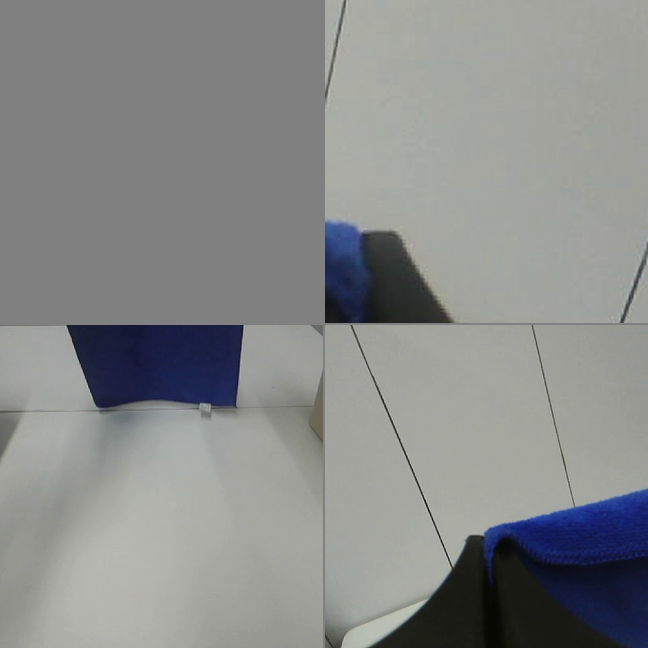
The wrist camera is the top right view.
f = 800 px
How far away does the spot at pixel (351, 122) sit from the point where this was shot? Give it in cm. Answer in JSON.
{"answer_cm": 76.8}
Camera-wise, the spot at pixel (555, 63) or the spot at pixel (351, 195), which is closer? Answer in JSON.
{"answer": "spot at pixel (555, 63)"}
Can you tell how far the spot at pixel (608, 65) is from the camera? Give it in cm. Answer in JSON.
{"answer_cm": 65.9}
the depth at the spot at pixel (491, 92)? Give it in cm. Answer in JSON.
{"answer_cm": 70.3}
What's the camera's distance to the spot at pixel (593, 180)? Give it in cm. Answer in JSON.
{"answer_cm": 69.4}
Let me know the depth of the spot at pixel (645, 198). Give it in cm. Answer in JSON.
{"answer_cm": 68.4}
